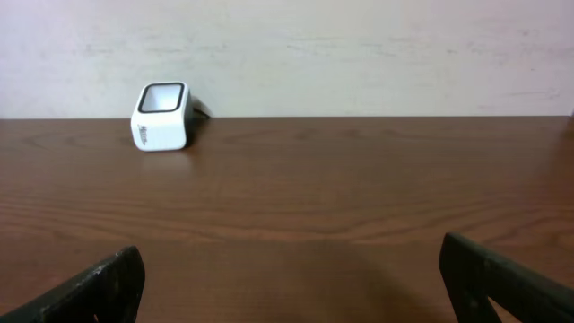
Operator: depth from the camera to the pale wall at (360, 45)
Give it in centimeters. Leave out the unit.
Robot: 52.5
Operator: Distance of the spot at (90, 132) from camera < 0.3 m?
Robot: no
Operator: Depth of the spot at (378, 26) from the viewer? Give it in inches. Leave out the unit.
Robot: 19.9
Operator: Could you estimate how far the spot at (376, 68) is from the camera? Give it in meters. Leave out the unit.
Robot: 0.545
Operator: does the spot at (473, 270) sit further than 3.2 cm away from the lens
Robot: yes
